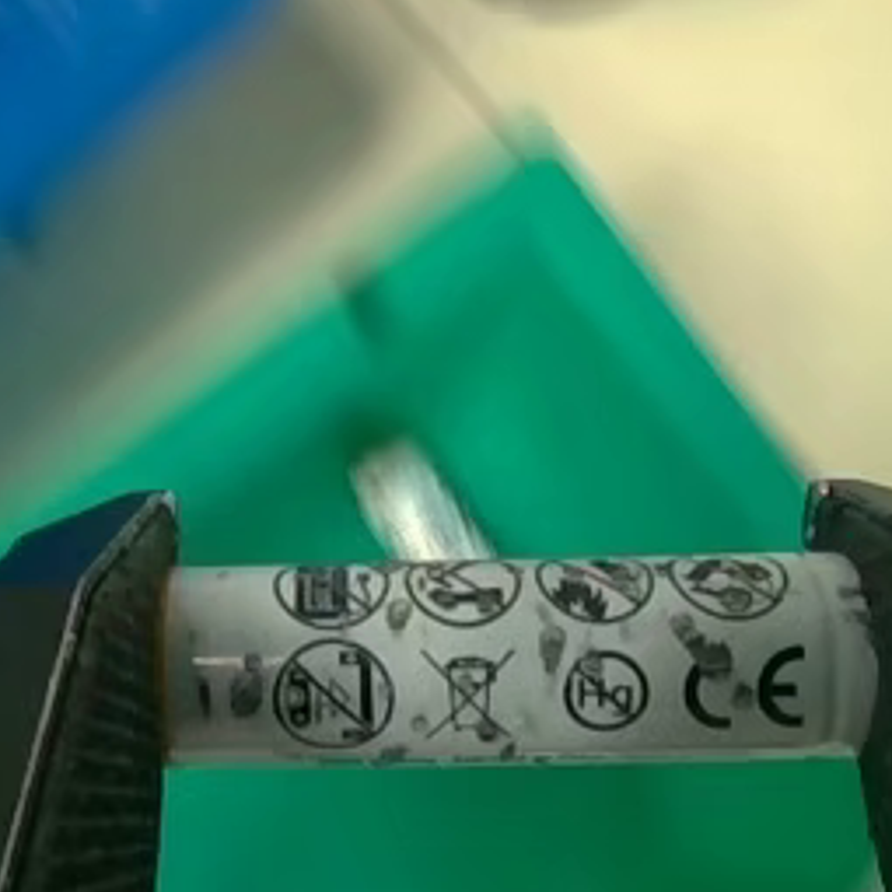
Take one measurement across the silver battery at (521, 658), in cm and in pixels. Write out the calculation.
True size ≈ 1.3 cm
Edges: (520, 560), (523, 760)
Size in the image = √((523 - 520)² + (760 - 560)²) = 200 px
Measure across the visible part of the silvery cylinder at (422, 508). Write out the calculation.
True size ≈ 1.4 cm
Edges: (380, 539), (451, 488)
Size in the image = √((451 - 380)² + (539 - 488)²) = 87 px
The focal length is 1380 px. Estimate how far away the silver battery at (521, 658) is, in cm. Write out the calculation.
Depth = focal length × true size / size in the image = 1380 × 1.3 / 200 = 9.0 cm
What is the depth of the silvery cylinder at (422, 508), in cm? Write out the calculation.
Depth = focal length × true size / size in the image = 1380 × 1.4 / 87 = 22.2 cm
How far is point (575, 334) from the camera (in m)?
0.187
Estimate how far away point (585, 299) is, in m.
0.183
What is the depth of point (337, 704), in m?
0.093
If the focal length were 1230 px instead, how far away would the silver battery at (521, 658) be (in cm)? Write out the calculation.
Depth = focal length × true size / size in the image = 1230 × 1.3 / 200 = 8.0 cm
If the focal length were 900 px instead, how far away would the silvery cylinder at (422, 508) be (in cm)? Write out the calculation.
Depth = focal length × true size / size in the image = 900 × 1.4 / 87 = 14.5 cm
